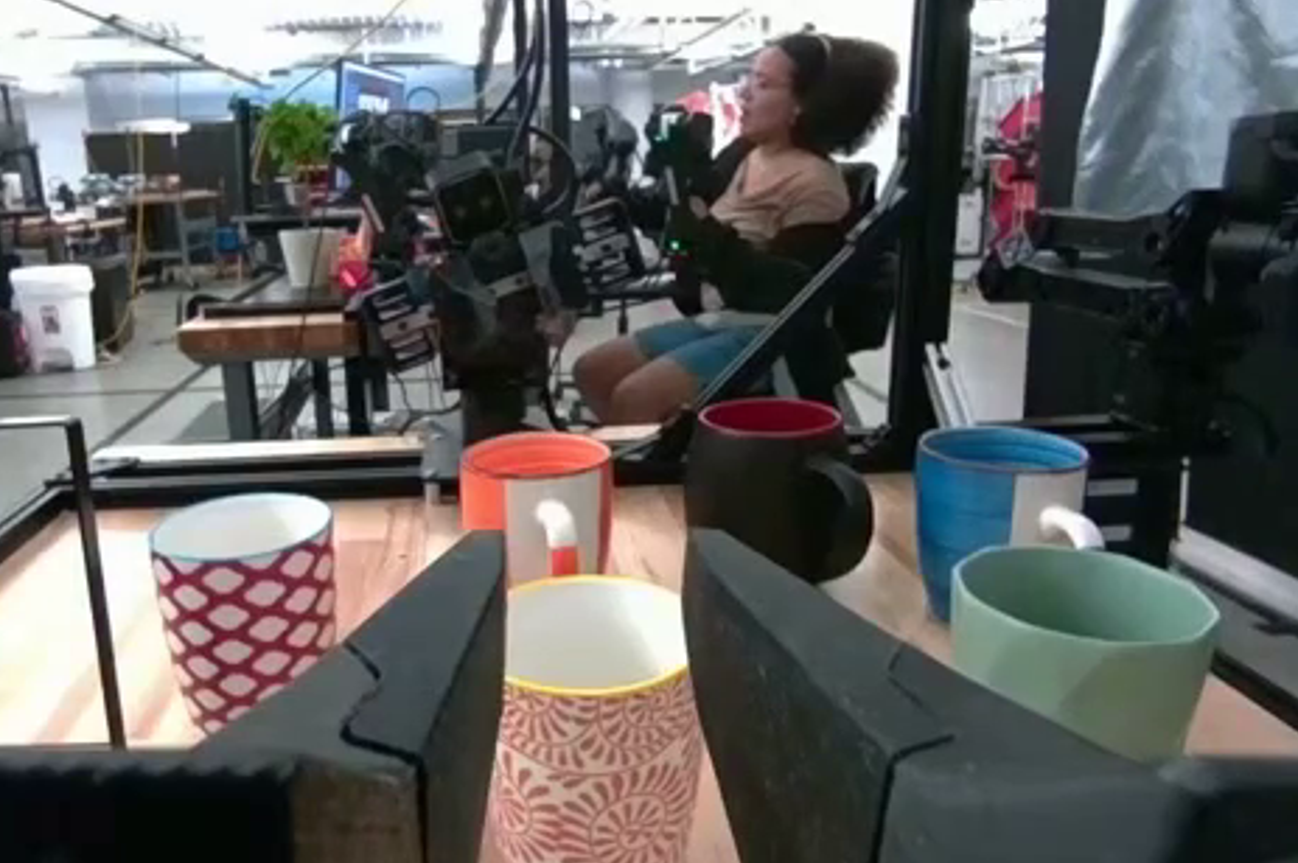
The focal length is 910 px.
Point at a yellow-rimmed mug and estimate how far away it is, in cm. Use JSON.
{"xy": [595, 760], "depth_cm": 27.3}
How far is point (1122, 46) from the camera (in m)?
2.126
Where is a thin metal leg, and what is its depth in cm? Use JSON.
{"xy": [110, 687], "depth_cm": 35.0}
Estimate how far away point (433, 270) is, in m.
0.574
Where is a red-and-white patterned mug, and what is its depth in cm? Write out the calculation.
Pixel: (228, 587)
Opposite edges: (163, 625), (334, 591)
Span in pixels = sqrt((334 - 163)^2 + (625 - 591)^2) = 174 px
Actual span ≈ 7.5 cm
Distance from the camera = focal length * actual span / span in pixels = 910 * 7.5 / 174 = 39.2 cm
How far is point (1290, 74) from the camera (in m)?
1.863
